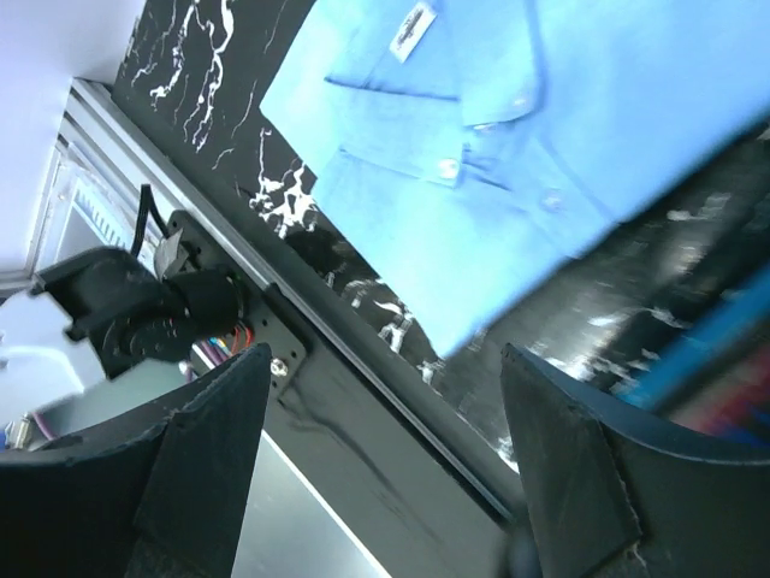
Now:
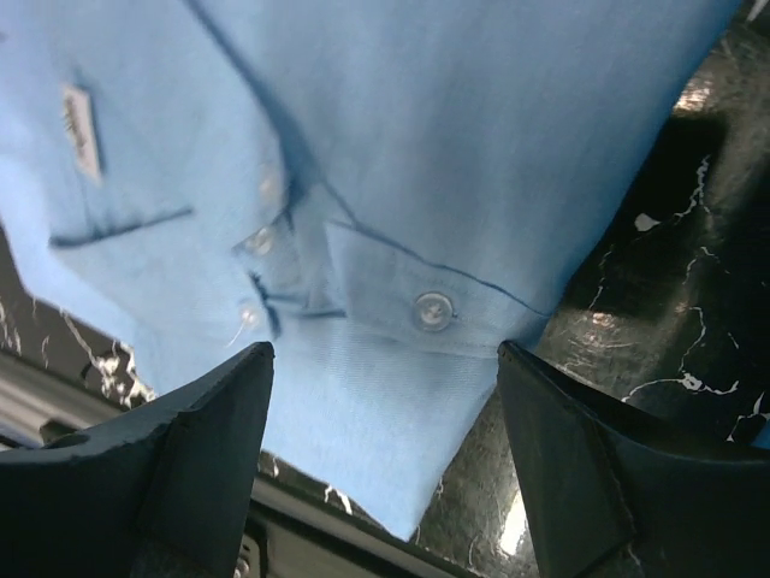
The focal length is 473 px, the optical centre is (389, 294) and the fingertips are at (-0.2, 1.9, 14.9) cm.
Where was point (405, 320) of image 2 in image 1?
[535, 200]
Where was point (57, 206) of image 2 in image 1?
[348, 62]
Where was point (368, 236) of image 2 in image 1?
[546, 148]
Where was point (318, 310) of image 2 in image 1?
[491, 179]
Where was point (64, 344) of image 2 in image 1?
[243, 159]
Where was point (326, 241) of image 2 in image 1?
[525, 143]
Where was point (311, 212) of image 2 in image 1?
[528, 124]
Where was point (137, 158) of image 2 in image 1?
[440, 58]
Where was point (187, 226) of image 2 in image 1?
[445, 106]
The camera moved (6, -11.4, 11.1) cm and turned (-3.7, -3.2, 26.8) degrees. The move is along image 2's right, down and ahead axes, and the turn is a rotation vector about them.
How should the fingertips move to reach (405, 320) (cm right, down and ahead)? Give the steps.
Match in image 1: (535, 200)
Lens distortion: small
With the camera's turn undone = (535, 200) rotated by (3.7, 3.2, -26.8) degrees = (499, 103)
Shift in y = 103 - 320 = -217 px
Pixels from centre = 103 - 294 = -191 px
Depth = (focal length · move down - pixels from centre · move ahead) / shift = (473 · (-11.4) - (-191) · 11.1) / (-217) = (-5392.2 - (-2120.1)) / (-217) = -3272.1 / (-217) = 15.1 cm
Right of the camera = (x - centre x) · depth / focal length = (405 - 389) · 15.1 / 473 = 0.5 cm
Down from the camera = (y - centre y) · depth / focal length = (320 - 294) · 15.1 / 473 = 0.8 cm
From the fingertips = (right, down, depth) - fingertips = (0.5, 0.8, 15.1) - (-0.2, 1.9, 14.9) = (0.7, -1.1, 0.2) cm
Is that point where the fingertips would close? maybe
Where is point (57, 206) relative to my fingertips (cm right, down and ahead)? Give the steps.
Match in image 1: (348, 62)
Lens distortion: small
With the camera's turn undone = (348, 62) rotated by (3.7, 3.2, -26.8) degrees = (263, 65)
Shift in x = 263 - 57 = 206 px
Pixels from centre = 263 - 389 = -126 px
Depth = (focal length · move right - pixels from centre · move ahead) / shift = (473 · 6 - (-126) · 11.1) / 206 = (2838 - (-1398.6)) / 206 = 4236.6 / 206 = 20.6 cm
Right of the camera ≈ -14.7 cm
Down from the camera ≈ -3.9 cm
From the fingertips = (right, down, depth) - fingertips = (-14.7, -3.9, 20.6) - (-0.2, 1.9, 14.9) = (-14.5, -5.8, 5.7) cm
Is that point where the fingertips would close? no
